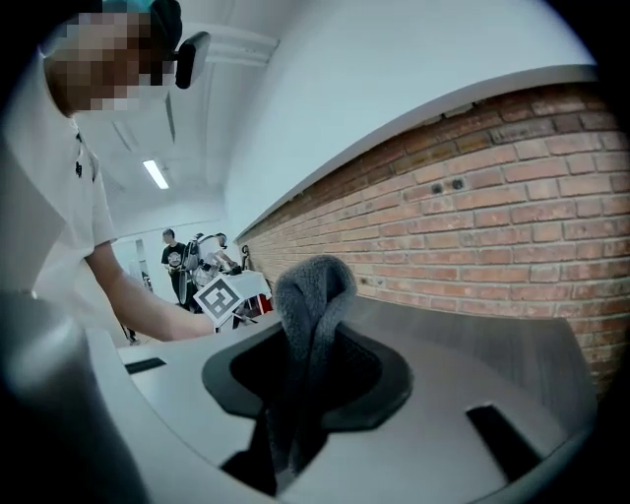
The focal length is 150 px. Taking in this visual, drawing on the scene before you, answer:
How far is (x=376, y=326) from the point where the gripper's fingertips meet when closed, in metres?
0.519

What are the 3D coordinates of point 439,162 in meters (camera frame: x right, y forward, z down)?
(0.430, 0.374, -0.291)

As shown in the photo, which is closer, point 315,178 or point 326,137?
point 326,137

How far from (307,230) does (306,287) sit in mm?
1013

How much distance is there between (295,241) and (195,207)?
12.346ft

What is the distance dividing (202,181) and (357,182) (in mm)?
4305

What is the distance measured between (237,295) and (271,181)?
1.089 metres

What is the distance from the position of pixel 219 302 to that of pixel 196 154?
11.351ft

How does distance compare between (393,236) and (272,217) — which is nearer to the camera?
(393,236)

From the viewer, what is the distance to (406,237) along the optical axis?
0.536 meters

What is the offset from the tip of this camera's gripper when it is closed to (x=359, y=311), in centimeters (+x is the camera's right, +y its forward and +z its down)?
(21.8, 52.0, 23.5)

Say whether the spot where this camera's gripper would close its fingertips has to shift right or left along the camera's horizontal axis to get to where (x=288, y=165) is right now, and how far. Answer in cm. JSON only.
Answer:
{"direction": "left", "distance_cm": 14.7}

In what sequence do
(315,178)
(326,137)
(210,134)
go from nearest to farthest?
(326,137), (315,178), (210,134)

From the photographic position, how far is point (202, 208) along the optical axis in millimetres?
3389

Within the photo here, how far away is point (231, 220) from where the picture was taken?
3179 millimetres

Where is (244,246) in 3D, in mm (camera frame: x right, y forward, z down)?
(-1471, 3014, -31)

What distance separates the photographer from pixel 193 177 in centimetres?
287.3

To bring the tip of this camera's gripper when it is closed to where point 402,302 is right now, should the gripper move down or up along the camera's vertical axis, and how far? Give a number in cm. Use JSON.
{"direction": "down", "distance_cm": 19.2}

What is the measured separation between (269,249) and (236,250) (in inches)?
94.15

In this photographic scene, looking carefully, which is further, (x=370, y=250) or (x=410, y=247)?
(x=370, y=250)

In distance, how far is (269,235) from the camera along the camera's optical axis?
5.787 feet

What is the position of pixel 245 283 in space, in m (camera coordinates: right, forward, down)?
(-0.914, 1.875, 0.486)

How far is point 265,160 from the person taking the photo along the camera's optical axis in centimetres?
114.4

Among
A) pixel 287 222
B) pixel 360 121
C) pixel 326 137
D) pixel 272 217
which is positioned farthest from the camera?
pixel 272 217

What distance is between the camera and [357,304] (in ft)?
2.276

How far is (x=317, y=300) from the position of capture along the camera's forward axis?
0.084 m

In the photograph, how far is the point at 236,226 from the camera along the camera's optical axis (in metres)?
2.792
